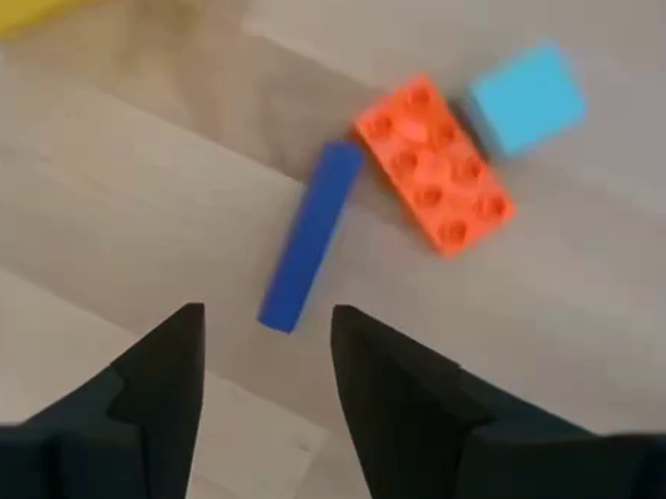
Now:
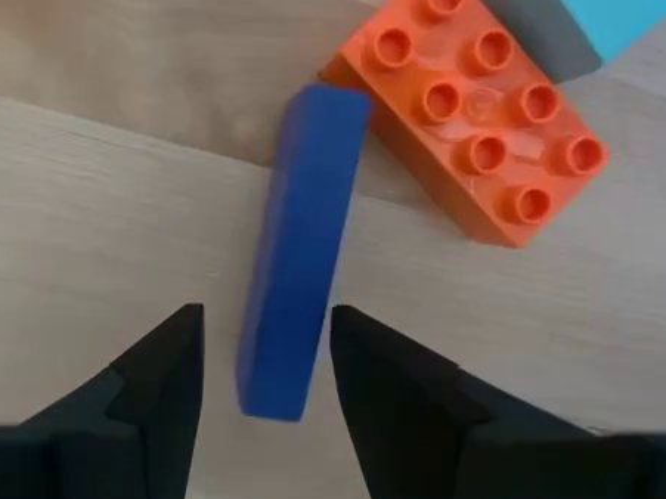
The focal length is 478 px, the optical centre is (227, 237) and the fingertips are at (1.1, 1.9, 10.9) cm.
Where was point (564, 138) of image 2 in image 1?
[481, 194]
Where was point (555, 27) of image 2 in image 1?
[484, 127]
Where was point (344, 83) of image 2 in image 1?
[357, 142]
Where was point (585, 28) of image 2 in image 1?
[498, 131]
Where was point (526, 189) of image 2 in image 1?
[453, 223]
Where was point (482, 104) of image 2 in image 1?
[434, 167]
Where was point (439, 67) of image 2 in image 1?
[411, 142]
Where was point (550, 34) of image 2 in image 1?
[482, 131]
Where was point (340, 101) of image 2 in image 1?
[343, 154]
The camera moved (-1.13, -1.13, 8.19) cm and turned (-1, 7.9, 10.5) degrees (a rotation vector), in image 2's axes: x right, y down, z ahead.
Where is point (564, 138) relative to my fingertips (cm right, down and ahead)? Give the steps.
In image 1: (481, 194)
Lens distortion: small
With the camera's turn undone = (481, 194) rotated by (1, -7.9, -10.5) degrees = (391, 151)
Disparity in x = 391 - 564 = -173 px
Pixels from centre = 391 - 227 = 164 px
Depth = (focal length × move right - pixels from centre × move ahead) / disparity = (478 × (-1.13) - 164 × 8.19) / (-173) = (-540.14 - 1343.16) / (-173) = -1883.3 / (-173) = 10.9 cm
Right of the camera = (x - centre x) × depth / focal length = (564 - 227) × 10.9 / 478 = 7.7 cm
Down from the camera = (y - centre y) × depth / focal length = (138 - 237) × 10.9 / 478 = -2.3 cm
From the fingertips = (right, down, depth) - fingertips = (7.7, -2.3, 10.9) - (1.1, 1.9, 10.9) = (6.6, -4.2, 0.0) cm
Between the fingers? no
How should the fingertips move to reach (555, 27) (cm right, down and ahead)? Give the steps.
In image 1: (484, 127)
Lens distortion: small
With the camera's turn undone = (484, 127) rotated by (1, -7.9, -10.5) degrees = (383, 88)
Disparity in x = 383 - 555 = -172 px
Pixels from centre = 383 - 227 = 156 px
Depth = (focal length × move right - pixels from centre × move ahead) / disparity = (478 × (-1.13) - 156 × 8.19) / (-172) = (-540.14 - 1277.64) / (-172) = -1817.78 / (-172) = 10.6 cm
Right of the camera = (x - centre x) × depth / focal length = (555 - 227) × 10.6 / 478 = 7.3 cm
Down from the camera = (y - centre y) × depth / focal length = (27 - 237) × 10.6 / 478 = -4.7 cm
From the fingertips = (right, down, depth) - fingertips = (7.3, -4.7, 10.6) - (1.1, 1.9, 10.9) = (6.2, -6.6, -0.3) cm
Between the fingers? no
